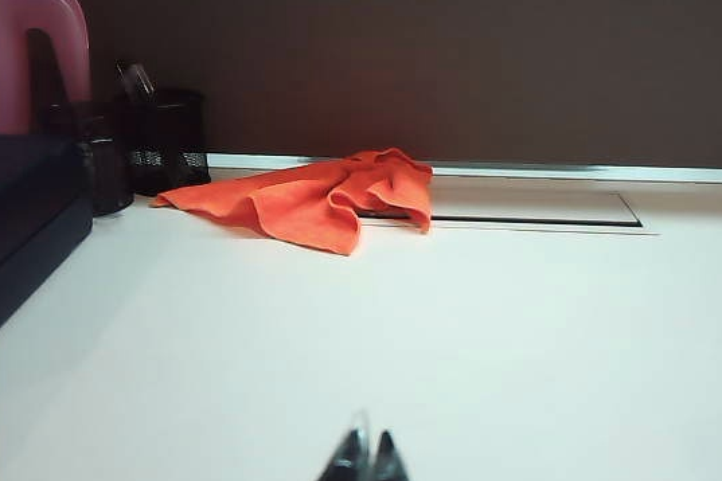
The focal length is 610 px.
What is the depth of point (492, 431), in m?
0.348
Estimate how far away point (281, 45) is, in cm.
66.8
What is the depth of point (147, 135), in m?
0.638
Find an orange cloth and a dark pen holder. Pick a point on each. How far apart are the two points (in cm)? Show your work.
Orange cloth: pixel (303, 206), depth ≈ 61.0 cm
Dark pen holder: pixel (163, 125), depth ≈ 63.8 cm
Offset in the image plane ≈ 17.3 cm
Depth offset = 63.8 - 61.0 = 2.8 cm
Total distance = √(offset in the image plane² + depth offset²) = √(17.3² + 2.8²) = 17.5 cm
